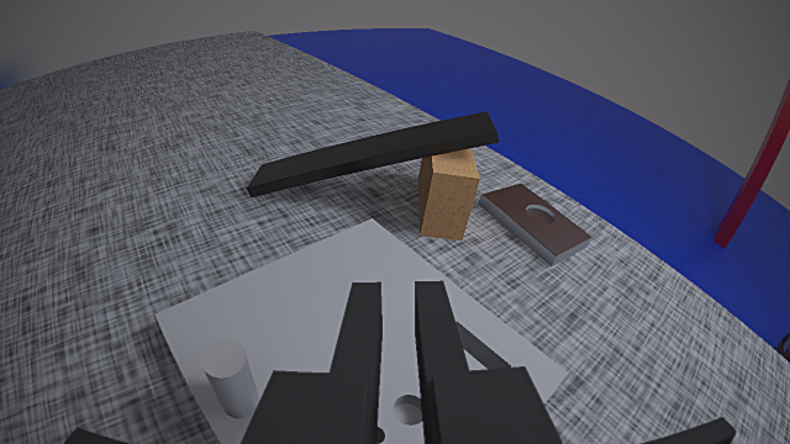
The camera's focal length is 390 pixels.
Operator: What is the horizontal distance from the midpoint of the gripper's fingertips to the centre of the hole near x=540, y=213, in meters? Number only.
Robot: 0.241
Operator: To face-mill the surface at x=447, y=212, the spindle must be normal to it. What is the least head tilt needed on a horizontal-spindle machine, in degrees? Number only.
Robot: 0
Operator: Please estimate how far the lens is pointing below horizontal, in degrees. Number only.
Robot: 37
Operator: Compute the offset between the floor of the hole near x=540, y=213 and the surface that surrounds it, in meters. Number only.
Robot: 0.004
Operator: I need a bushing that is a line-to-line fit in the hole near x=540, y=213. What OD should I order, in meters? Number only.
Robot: 0.030
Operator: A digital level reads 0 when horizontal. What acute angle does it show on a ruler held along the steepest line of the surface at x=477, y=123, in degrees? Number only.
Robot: 22
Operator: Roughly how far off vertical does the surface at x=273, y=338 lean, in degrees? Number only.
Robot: 90
